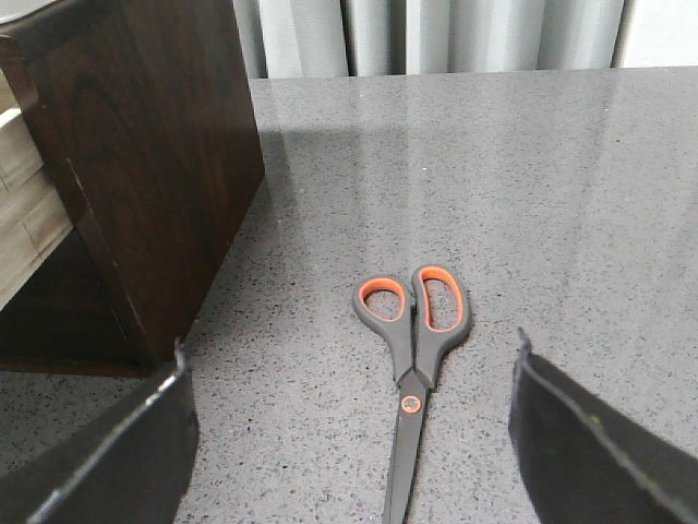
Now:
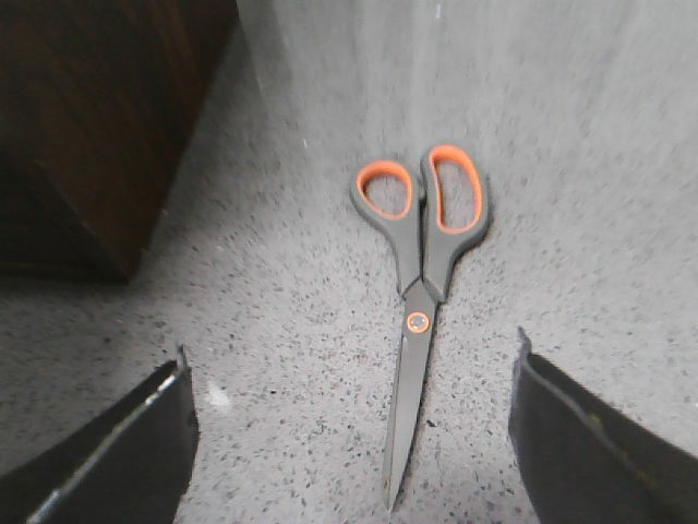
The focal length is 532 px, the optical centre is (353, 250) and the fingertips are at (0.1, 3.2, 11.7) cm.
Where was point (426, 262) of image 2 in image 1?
[418, 355]
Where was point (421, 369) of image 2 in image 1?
[415, 443]
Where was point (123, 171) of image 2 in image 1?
[171, 281]
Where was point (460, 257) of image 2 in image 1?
[447, 353]
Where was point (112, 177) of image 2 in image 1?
[163, 284]
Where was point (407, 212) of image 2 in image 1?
[400, 316]
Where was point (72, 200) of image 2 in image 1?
[133, 296]
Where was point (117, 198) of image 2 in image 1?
[164, 301]
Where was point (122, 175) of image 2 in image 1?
[170, 283]
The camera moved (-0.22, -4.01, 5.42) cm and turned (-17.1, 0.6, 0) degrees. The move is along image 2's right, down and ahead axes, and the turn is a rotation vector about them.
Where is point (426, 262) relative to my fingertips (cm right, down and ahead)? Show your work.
Same point in image 1: (418, 355)
Lens distortion: small
Corrected for the turn = (418, 355) rotated by (17.1, -0.6, 0) degrees = (411, 195)
Shift in y = 195 - 262 = -67 px
Pixels from centre = 195 - 250 = -55 px
Depth = (focal length × move down - pixels from centre × move ahead) / shift = (532 × (-4.01) - (-55) × 5.42) / (-67) = (-2133.32 - (-298.1)) / (-67) = -1835.22 / (-67) = 27.4 cm
Right of the camera = (x - centre x) × depth / focal length = (426 - 353) × 27.4 / 532 = 3.8 cm
Down from the camera = (y - centre y) × depth / focal length = (262 - 250) × 27.4 / 532 = 0.6 cm
Offset = (right, down, depth) - fingertips = (3.8, 0.6, 27.4) - (0.1, 3.2, 11.7) = (3.7, -2.6, 15.7) cm
Between the fingers? no
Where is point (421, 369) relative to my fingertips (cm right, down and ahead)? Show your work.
Same point in image 1: (415, 443)
Lens distortion: small
Corrected for the turn = (415, 443) rotated by (17.1, -0.6, 0) degrees = (406, 276)
Shift in y = 276 - 369 = -93 px
Pixels from centre = 276 - 250 = 26 px
Depth = (focal length × move down - pixels from centre × move ahead) / shift = (532 × (-4.01) - 26 × 5.42) / (-93) = (-2133.32 - 140.92) / (-93) = -2274.24 / (-93) = 24.5 cm
Right of the camera = (x - centre x) × depth / focal length = (421 - 353) × 24.5 / 532 = 3.1 cm
Down from the camera = (y - centre y) × depth / focal length = (369 - 250) × 24.5 / 532 = 5.5 cm
Offset = (right, down, depth) - fingertips = (3.1, 5.5, 24.5) - (0.1, 3.2, 11.7) = (3.0, 2.3, 12.8) cm
Between the fingers? no
